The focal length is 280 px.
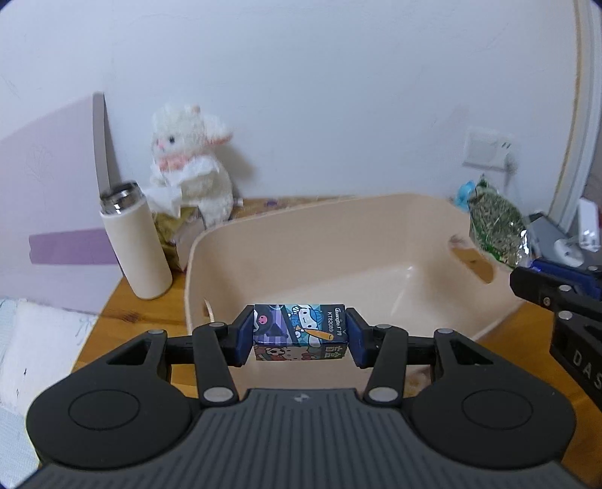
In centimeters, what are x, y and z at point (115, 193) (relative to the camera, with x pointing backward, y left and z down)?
(-27.7, 22.2, -6.2)

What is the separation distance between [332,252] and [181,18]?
51.0cm

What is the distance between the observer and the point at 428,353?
0.09m

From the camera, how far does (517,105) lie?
0.45m

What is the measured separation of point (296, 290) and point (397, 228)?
0.506 feet

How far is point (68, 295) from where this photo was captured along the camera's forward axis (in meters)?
0.58

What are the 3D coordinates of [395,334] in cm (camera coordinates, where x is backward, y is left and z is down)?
(-9.6, -3.4, 3.3)

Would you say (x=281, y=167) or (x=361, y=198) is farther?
(x=281, y=167)

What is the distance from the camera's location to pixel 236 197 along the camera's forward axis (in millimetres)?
593

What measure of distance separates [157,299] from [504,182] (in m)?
0.79

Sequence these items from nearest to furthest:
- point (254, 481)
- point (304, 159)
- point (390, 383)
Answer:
1. point (254, 481)
2. point (390, 383)
3. point (304, 159)

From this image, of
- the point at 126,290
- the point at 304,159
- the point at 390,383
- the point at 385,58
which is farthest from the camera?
the point at 304,159

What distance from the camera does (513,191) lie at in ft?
1.91

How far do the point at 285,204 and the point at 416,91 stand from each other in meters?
0.36

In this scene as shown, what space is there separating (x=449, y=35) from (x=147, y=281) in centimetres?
68.6

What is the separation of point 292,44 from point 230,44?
114mm

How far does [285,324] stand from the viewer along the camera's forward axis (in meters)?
0.14

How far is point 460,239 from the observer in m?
0.30

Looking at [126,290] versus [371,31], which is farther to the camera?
[371,31]

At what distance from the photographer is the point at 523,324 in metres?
0.29

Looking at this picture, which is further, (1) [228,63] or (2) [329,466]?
(1) [228,63]

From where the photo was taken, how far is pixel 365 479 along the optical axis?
3.5 cm

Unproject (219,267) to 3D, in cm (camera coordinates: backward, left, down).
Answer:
(-28.8, 8.7, 2.3)
